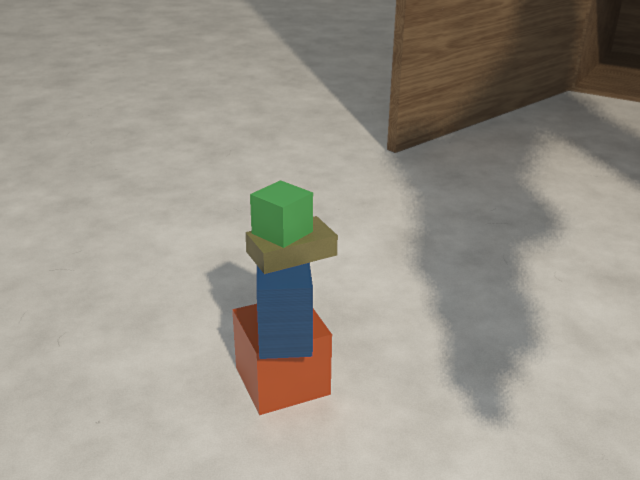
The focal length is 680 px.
what's the real distance the cube located at (281, 213) to pixel (310, 136) 490 mm.
How far apart are pixel (158, 92) and the block located at (295, 251) in real space, point to point? 691 mm.
Find the distance between the cube located at (281, 213) and the camera. 377 mm.
please estimate depth for the block located at (295, 251) 392 mm.
distance from camera to pixel (45, 436)? 410 mm.
Tell me the distance from the viewpoint to pixel (158, 92). 1005 mm.
What distance separates pixel (298, 310) from the camera? 384 mm.
Quick sanity check: pixel (310, 136) more than 400 mm out from the camera? Yes.
